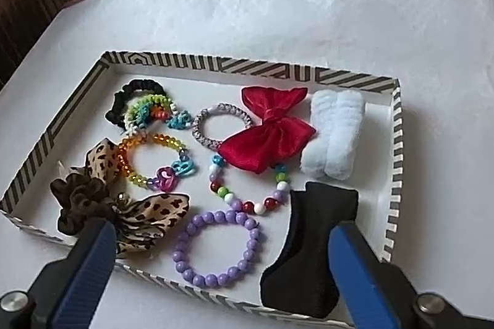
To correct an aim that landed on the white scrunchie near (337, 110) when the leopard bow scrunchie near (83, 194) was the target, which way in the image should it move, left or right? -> Left
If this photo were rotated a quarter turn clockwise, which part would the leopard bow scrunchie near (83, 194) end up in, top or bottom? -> Top
